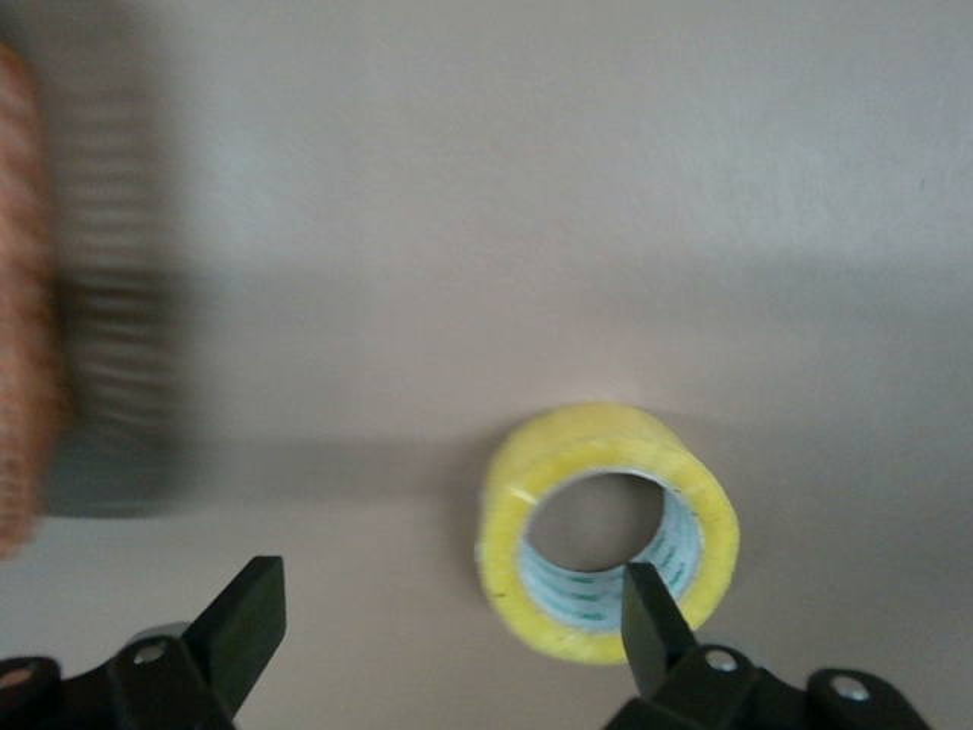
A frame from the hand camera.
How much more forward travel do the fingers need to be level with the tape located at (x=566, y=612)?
10.2 centimetres.
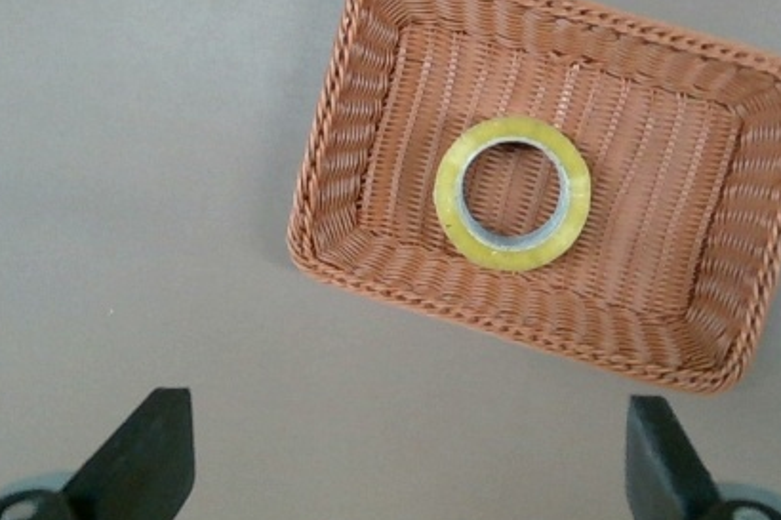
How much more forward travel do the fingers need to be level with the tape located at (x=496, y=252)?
40.2 centimetres.
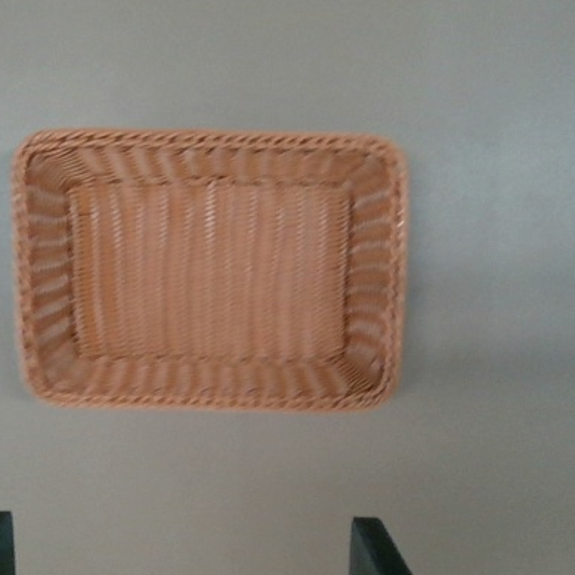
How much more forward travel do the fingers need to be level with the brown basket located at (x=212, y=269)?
41.1 centimetres.
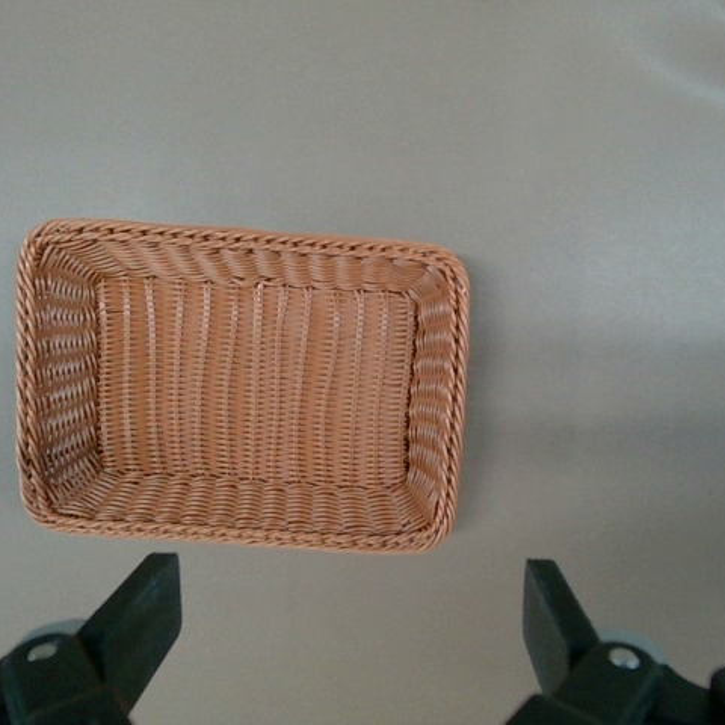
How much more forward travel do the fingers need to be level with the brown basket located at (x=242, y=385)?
35.0 centimetres.
